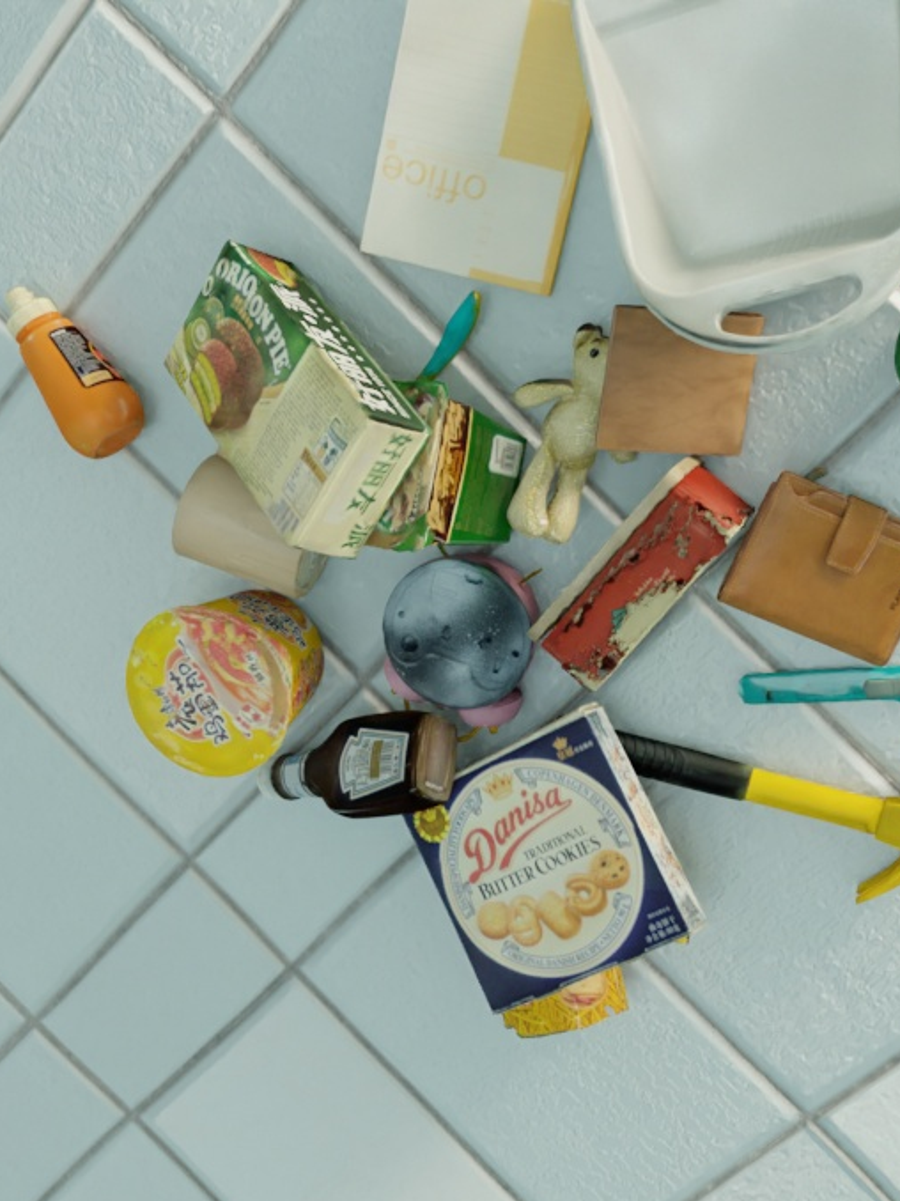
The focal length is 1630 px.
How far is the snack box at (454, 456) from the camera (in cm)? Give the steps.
Opposite edges: (439, 383), (403, 551)
Real span ≈ 12.3 cm
Span in pixels = √((439 − 403)² + (551 − 383)²) = 172 px
Depth = focal length × real span / span in pixels = 1630 × 12.3 / 172 = 116.6 cm
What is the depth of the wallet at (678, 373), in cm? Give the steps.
Opposite edges: (603, 379), (753, 379)
Real span ≈ 10.3 cm
Span in pixels = 753 − 603 = 150 px
Depth = focal length × real span / span in pixels = 1630 × 10.3 / 150 = 111.9 cm
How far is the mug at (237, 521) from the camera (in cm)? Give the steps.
Opposite edges: (189, 477), (307, 592)
Real span ≈ 12.7 cm
Span in pixels = √((307 − 189)² + (592 − 477)²) = 165 px
Depth = focal length × real span / span in pixels = 1630 × 12.7 / 165 = 125.5 cm
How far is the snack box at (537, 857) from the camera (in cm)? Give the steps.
Opposite edges: (503, 747), (606, 971)
Real span ≈ 18.5 cm
Span in pixels = √((606 − 503)² + (971 − 747)²) = 247 px
Depth = focal length × real span / span in pixels = 1630 × 18.5 / 247 = 122.1 cm
